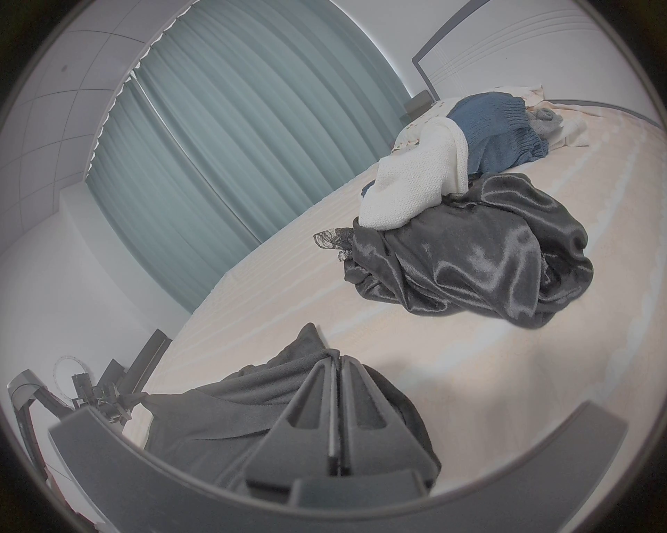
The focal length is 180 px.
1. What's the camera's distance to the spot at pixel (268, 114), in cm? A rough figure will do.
About 104 cm.
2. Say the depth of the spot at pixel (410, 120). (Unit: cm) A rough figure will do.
I'd estimate 110 cm.
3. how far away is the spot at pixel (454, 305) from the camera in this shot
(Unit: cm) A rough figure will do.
I'd say 12 cm.
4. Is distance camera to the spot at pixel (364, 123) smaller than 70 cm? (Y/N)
N
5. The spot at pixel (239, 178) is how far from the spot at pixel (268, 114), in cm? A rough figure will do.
Just about 55 cm.
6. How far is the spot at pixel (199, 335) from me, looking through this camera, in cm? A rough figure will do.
51 cm.
